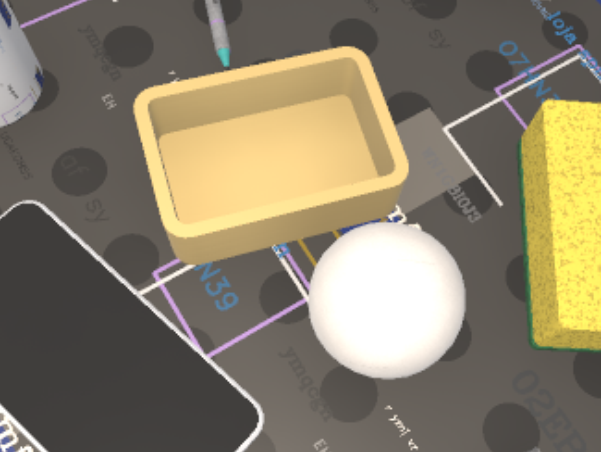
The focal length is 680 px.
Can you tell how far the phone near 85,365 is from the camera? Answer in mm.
299 mm.
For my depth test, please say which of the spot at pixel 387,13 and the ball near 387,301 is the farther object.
The spot at pixel 387,13.
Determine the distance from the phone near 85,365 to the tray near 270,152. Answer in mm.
136 mm.
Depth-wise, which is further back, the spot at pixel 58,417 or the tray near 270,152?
The tray near 270,152.
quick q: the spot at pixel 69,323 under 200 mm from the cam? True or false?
False.
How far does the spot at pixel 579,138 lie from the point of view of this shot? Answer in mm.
317 mm.
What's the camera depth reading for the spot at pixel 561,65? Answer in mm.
383 mm.
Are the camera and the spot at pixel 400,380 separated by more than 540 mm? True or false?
False.
